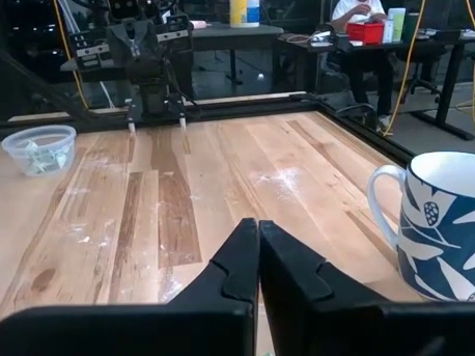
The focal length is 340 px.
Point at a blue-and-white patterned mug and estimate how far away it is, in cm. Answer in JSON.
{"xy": [453, 265], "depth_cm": 25.3}
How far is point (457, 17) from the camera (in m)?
3.033
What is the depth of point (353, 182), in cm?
47.0
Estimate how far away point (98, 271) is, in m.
0.329
